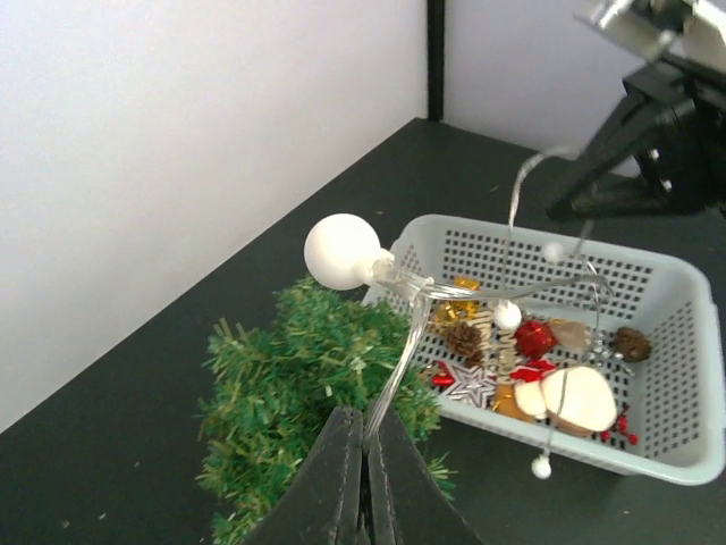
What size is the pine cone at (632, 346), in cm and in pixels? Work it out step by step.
Actual size ≈ 3.8 cm
Opposite edges: (632, 328), (632, 361)
Size in pixels = 361 − 328 = 33 px
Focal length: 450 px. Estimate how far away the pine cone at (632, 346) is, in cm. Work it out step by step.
Distance = focal length × actual size / size in pixels = 450 × 3.8 / 33 = 51.8 cm
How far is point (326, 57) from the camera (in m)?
0.73
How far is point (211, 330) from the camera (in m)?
0.65
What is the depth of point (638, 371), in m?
0.52
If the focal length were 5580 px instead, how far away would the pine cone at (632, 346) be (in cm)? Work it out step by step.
Distance = focal length × actual size / size in pixels = 5580 × 3.8 / 33 = 642.5 cm
